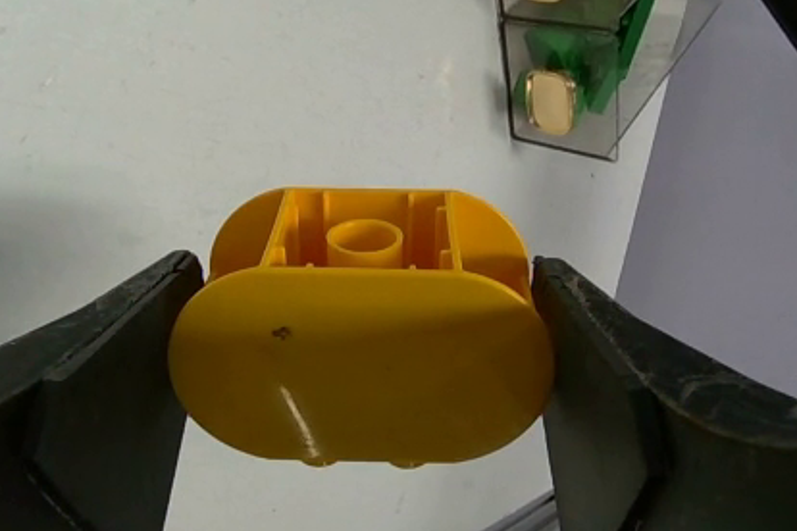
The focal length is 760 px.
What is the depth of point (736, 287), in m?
0.69
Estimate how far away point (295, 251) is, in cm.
13.9
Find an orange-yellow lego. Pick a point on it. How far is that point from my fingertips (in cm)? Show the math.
Where the fingertips would meet: pixel (366, 273), depth ≈ 14.9 cm
Orange-yellow lego: pixel (359, 337), depth ≈ 11.4 cm
Forward = object depth - fingertip depth = 11.4 - 14.9 = -3.5 cm
Right of the fingertips ≈ 0.0 cm
Down from the fingertips ≈ 0.6 cm
Total distance = sqrt(forward^2 + right^2 + down^2) = sqrt((-3.5)^2 + 0.0^2 + 0.6^2) = 3.6 cm
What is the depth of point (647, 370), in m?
0.09
